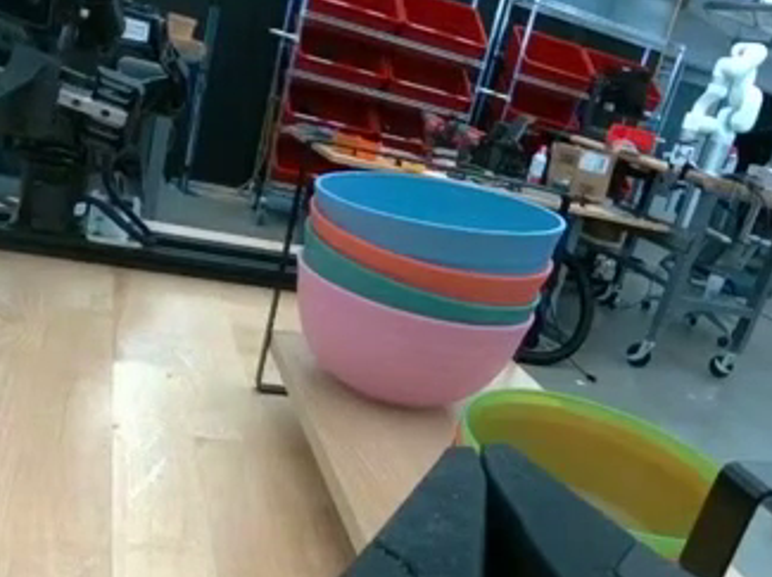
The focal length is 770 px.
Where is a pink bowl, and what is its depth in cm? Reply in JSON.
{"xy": [419, 362], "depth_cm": 42.1}
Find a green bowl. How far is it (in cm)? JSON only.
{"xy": [333, 267], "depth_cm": 41.7}
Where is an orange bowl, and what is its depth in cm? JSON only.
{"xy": [502, 290], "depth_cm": 41.0}
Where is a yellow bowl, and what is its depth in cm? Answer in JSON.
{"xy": [609, 454], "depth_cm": 35.3}
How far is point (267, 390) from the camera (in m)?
0.548
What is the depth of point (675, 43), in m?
5.370
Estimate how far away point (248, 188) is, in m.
4.900
